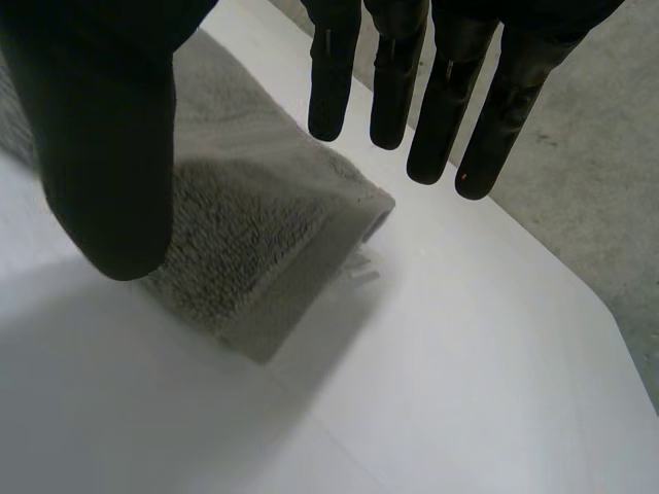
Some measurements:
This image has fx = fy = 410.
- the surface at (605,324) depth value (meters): 0.505
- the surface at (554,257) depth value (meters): 0.589
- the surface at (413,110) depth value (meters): 0.612
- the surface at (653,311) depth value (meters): 0.568
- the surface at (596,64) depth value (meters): 0.508
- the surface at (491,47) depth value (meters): 0.547
